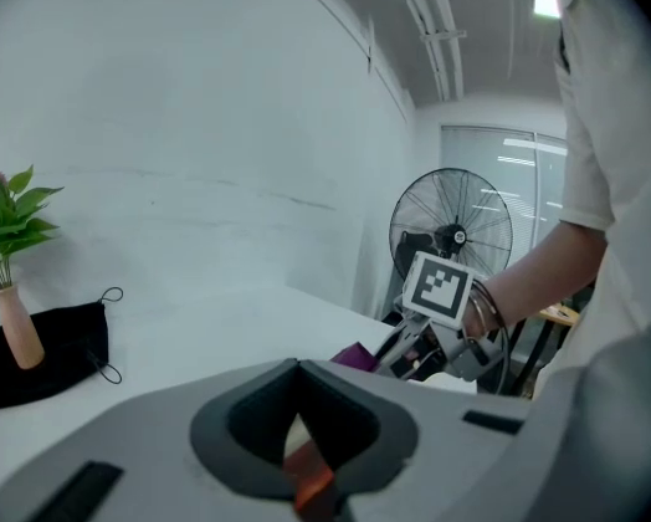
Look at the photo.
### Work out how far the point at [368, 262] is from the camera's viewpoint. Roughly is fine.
About 127 cm.

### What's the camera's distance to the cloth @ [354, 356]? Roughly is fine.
About 22 cm.

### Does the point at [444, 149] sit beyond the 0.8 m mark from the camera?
Yep.

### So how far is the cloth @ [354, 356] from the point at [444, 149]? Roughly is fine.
About 240 cm.

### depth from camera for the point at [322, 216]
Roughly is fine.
About 76 cm.

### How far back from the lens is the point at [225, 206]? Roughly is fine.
About 43 cm.

